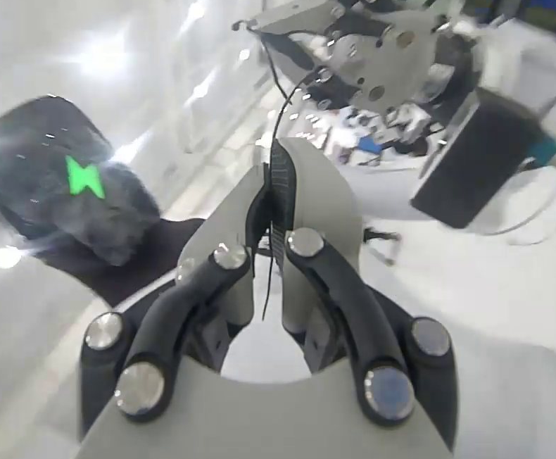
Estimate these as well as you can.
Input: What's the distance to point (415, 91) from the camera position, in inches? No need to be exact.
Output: Around 9 inches.
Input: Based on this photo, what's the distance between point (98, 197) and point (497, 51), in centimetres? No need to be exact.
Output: Around 40 centimetres.
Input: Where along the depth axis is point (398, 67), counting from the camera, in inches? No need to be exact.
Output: Around 8 inches.
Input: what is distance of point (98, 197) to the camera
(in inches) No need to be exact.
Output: Around 15 inches.
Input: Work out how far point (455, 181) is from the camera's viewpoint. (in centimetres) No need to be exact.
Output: Around 18 centimetres.
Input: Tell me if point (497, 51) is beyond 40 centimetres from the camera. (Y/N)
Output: N.
